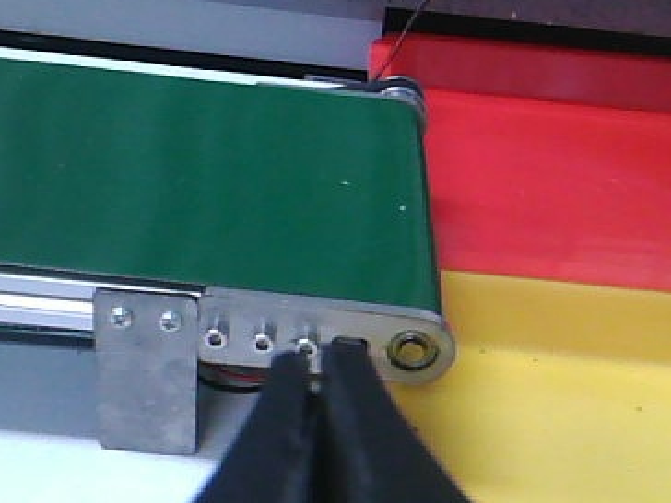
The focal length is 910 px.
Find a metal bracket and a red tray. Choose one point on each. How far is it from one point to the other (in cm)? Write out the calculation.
Metal bracket: pixel (146, 330), depth ≈ 29.2 cm
Red tray: pixel (585, 166), depth ≈ 51.9 cm
Offset across the image ≈ 21.6 cm
Depth offset = 51.9 − 29.2 = 22.7 cm
Straight-line distance = √(offset across the image² + depth offset²) = √(21.6² + 22.7²) = 31.3 cm
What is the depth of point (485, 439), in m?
0.334
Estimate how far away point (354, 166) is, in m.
0.360
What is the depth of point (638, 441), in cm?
33.9
